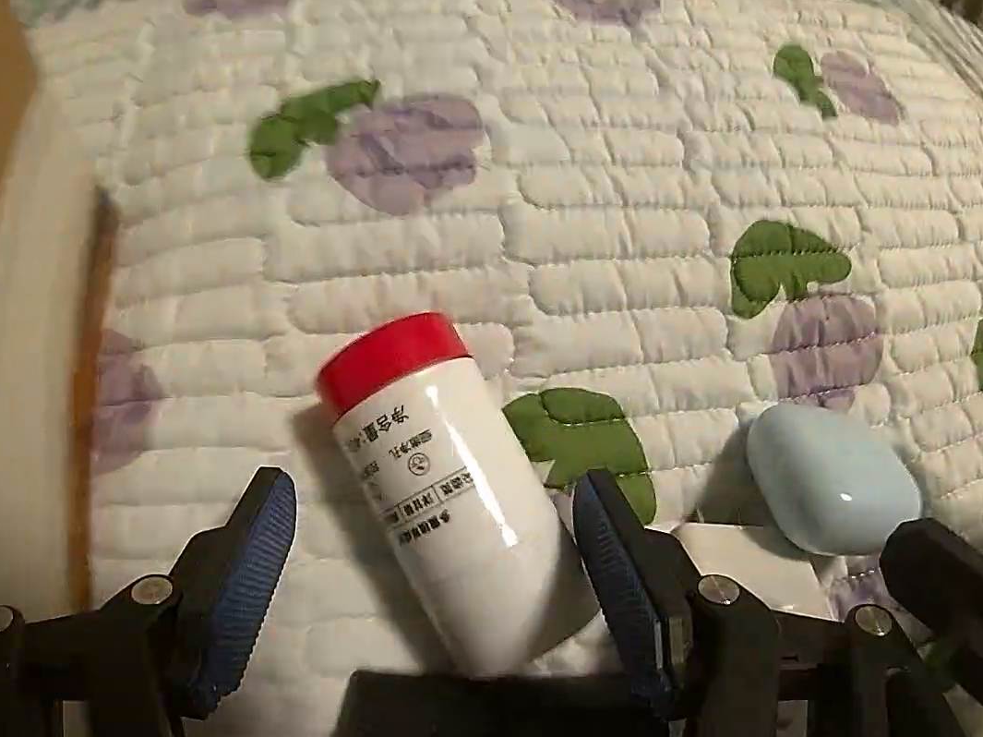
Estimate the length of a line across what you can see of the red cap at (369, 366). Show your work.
Real span ≈ 3.2 cm
Edges: (319, 390), (453, 327)
Apparent span = √((453 − 319)² + (390 − 327)²) = 148 px
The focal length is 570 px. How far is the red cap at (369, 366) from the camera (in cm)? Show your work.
Depth = focal length × real span / apparent span = 570 × 3.2 / 148 = 12.3 cm
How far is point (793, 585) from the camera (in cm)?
10.3
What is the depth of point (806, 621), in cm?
6.6
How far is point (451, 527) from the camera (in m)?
0.102
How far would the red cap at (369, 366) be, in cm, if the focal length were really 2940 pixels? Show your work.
Depth = focal length × real span / apparent span = 2940 × 3.2 / 148 = 63.6 cm
